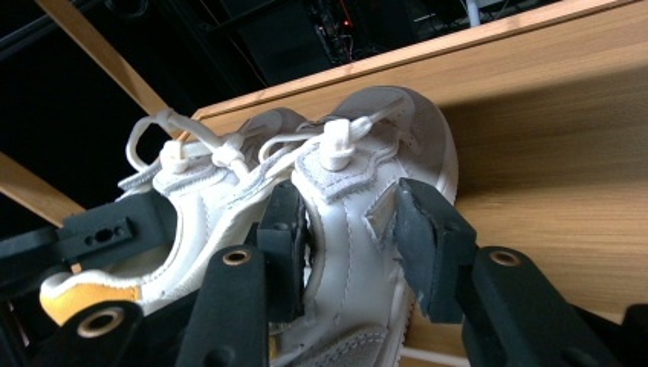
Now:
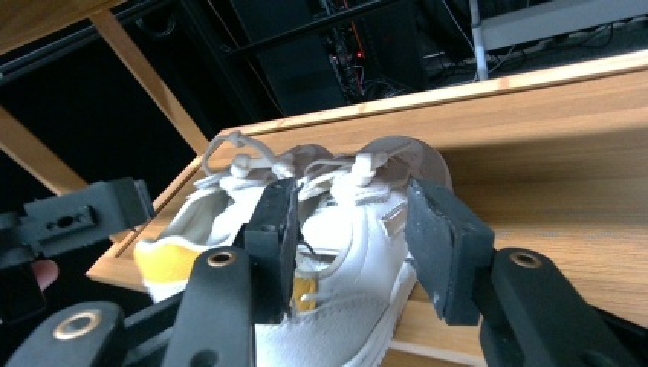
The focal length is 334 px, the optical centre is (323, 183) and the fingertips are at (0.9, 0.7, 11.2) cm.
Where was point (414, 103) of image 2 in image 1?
[410, 56]
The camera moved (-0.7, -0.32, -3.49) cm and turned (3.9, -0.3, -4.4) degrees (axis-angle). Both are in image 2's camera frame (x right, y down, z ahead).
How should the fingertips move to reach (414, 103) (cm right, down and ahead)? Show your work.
Same point in image 1: (410, 56)
Lens distortion: small
Corrected for the turn = (410, 56) rotated by (-3.9, 0.3, 4.4) degrees = (418, 88)
Shift in y = 88 − 103 = -15 px
Pixels from centre = 88 − 183 = -95 px
Depth = (focal length × move down − pixels from centre × move ahead) / shift = (334 × (-0.32) − (-95) × (-3.49)) / (-15) = (-106.88 − 331.55) / (-15) = -438.43 / (-15) = 29.2 cm
Right of the camera = (x − centre x) × depth / focal length = (414 − 323) × 29.2 / 334 = 8.0 cm
Down from the camera = (y − centre y) × depth / focal length = (103 − 183) × 29.2 / 334 = -7.0 cm
From the fingertips = (right, down, depth) − fingertips = (8.0, -7.0, 29.2) − (0.9, 0.7, 11.2) = (7.1, -7.7, 18.0) cm
Between the fingers? no
